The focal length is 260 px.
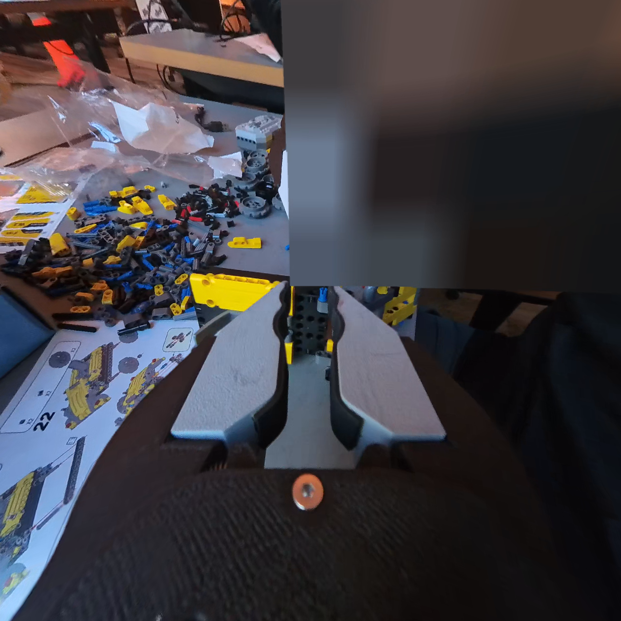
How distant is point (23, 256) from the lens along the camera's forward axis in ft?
0.84

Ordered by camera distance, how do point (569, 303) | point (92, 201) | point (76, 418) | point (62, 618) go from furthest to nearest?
point (92, 201) > point (569, 303) > point (76, 418) > point (62, 618)

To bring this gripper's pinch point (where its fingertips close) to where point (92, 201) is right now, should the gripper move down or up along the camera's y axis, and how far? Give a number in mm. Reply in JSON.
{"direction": "up", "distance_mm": 125}

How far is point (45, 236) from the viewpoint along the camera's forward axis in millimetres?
292

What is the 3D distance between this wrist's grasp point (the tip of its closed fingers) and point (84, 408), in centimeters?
18.2

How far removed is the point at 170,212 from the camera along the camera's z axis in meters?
0.34

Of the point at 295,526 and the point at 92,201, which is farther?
the point at 92,201

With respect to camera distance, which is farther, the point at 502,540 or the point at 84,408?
the point at 84,408

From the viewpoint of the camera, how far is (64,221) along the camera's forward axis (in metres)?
0.31

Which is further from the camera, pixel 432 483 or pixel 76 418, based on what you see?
pixel 76 418

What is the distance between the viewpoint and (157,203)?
349 millimetres

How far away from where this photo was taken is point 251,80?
1.890 ft

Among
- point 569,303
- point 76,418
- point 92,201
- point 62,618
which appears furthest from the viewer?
point 92,201

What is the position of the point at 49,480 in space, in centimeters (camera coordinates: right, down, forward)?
(-15.3, 9.9, 15.2)

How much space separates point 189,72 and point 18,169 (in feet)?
1.71

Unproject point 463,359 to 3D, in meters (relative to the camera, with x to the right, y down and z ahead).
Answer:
(0.190, 0.061, 0.324)

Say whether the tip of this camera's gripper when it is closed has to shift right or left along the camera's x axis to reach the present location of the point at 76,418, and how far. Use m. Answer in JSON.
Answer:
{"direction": "left", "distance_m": 0.160}

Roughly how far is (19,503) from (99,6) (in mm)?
2359

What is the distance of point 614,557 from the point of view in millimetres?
132

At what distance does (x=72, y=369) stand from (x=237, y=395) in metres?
0.21

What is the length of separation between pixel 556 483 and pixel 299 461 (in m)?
0.17

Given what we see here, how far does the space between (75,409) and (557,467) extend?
0.33m

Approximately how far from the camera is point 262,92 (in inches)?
24.07

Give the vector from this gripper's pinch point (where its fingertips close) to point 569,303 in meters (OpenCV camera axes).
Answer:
(0.222, 0.009, 0.071)

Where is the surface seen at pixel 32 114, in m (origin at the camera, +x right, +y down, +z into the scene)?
(-0.531, -0.373, 0.497)

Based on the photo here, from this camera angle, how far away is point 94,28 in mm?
1498
